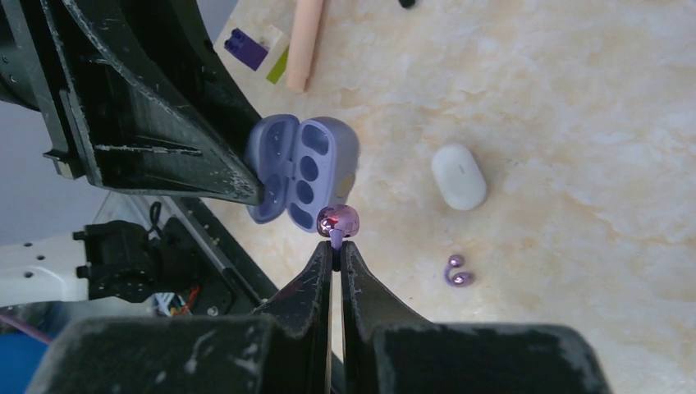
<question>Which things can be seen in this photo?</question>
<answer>There are black gripper fingers, an open purple case, shiny purple earbud-like pieces, a white rounded object, small colored items, and part of a robot arm on and around a marbled table.</answer>
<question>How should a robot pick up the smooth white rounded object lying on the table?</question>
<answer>Grip it gently across its narrower sides, since its smooth rounded surface could slip.</answer>
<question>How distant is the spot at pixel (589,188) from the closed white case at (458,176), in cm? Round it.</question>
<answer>11 centimeters</answer>
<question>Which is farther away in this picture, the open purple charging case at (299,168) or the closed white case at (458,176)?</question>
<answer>The closed white case</answer>
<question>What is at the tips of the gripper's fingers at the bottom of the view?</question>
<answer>A small, shiny purple piece that looks like an earbud is at the fingertips.</answer>
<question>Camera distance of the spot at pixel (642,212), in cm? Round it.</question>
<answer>27 centimeters</answer>
